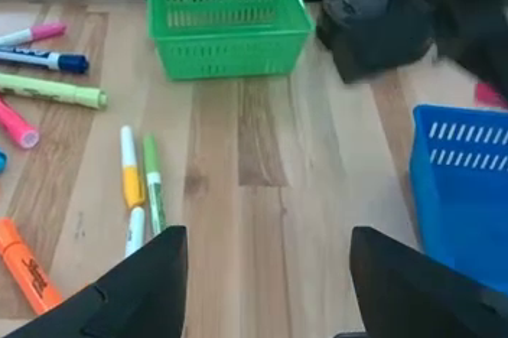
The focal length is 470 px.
**Question:** When swapping the green marker seen at (152, 158) and the all-orange marker seen at (42, 295), which object travels toward the right of the frame: the all-orange marker seen at (42, 295) or the green marker seen at (152, 158)? Format: JSON
**Answer:** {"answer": "the all-orange marker"}

**Question:** To carry the green marker seen at (152, 158) over to the all-orange marker seen at (42, 295), should the arm head toward the left side of the frame? Format: JSON
**Answer:** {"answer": "yes"}

